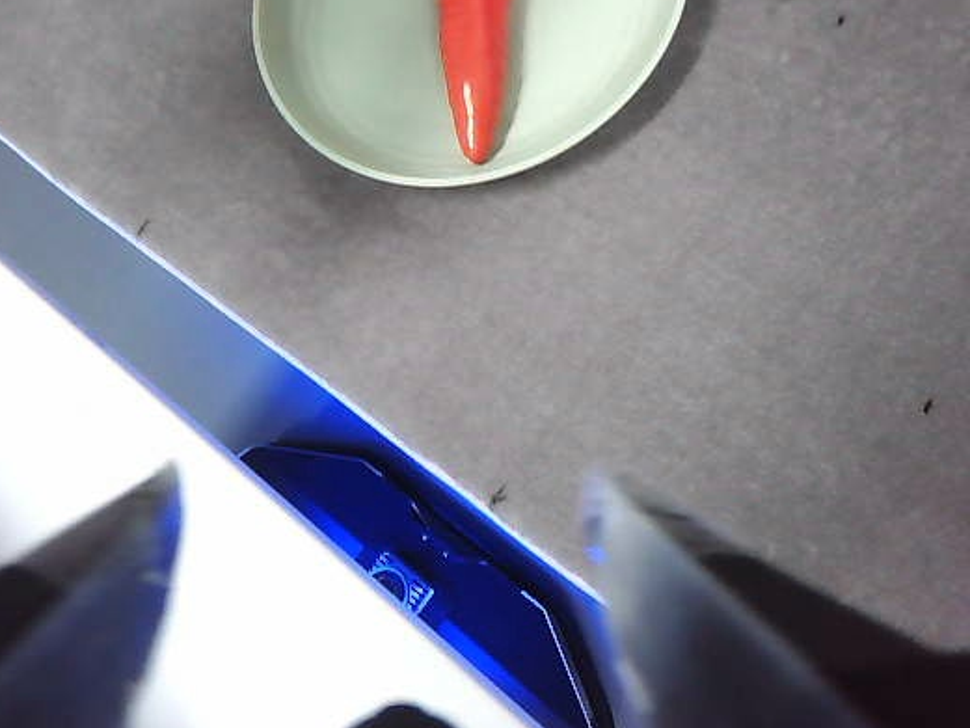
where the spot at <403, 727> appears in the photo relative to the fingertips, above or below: Below.
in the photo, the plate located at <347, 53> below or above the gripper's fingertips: Above.
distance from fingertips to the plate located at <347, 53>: 32.0 centimeters.
